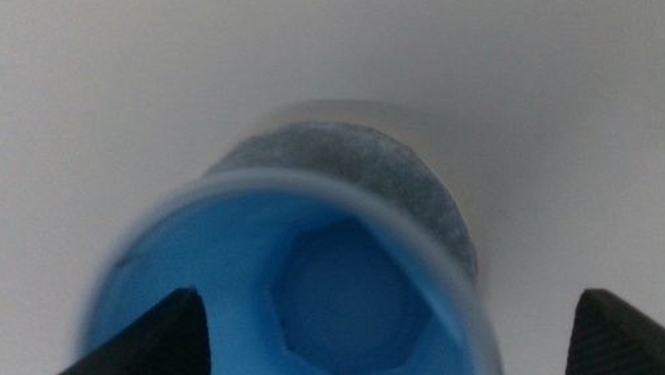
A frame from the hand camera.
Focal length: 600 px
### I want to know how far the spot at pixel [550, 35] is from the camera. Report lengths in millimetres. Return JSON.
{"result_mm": 161}

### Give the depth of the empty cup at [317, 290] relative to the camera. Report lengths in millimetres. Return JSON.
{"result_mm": 172}

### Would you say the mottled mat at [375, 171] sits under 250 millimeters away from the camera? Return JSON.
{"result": true}

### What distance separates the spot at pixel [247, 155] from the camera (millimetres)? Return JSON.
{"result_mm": 174}

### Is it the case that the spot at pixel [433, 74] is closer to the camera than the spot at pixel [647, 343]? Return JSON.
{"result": false}

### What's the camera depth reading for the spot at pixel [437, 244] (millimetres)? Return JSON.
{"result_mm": 164}

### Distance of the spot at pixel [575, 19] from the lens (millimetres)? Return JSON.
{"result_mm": 160}

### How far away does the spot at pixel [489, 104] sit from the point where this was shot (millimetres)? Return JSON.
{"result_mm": 164}

